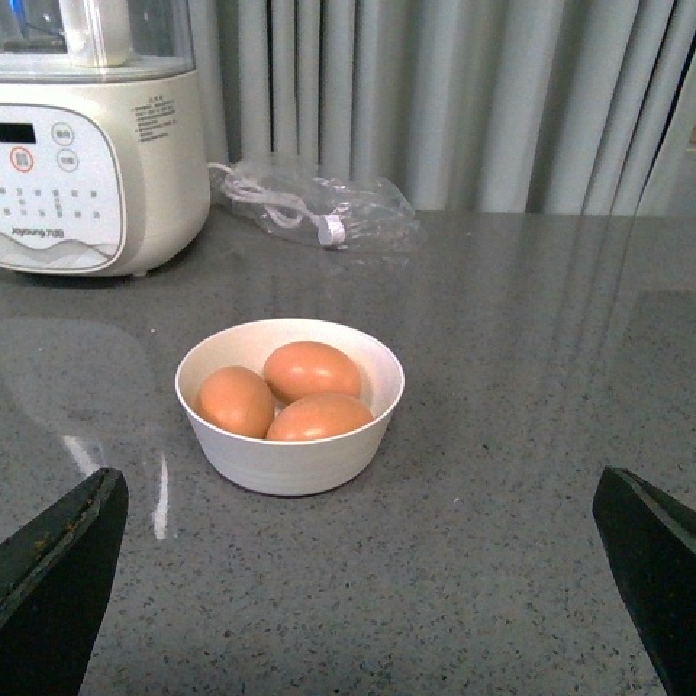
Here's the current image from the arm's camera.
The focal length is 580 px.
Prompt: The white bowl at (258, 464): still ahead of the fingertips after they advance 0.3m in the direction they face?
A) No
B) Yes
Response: A

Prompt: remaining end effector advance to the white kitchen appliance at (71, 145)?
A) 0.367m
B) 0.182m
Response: A

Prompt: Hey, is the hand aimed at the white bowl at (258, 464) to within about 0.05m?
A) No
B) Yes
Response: A

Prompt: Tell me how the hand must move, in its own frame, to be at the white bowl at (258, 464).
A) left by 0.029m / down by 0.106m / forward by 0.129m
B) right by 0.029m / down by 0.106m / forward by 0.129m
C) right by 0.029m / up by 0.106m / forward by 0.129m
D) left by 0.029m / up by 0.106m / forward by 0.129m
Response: A

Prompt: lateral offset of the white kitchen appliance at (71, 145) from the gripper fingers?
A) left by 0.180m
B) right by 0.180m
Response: A

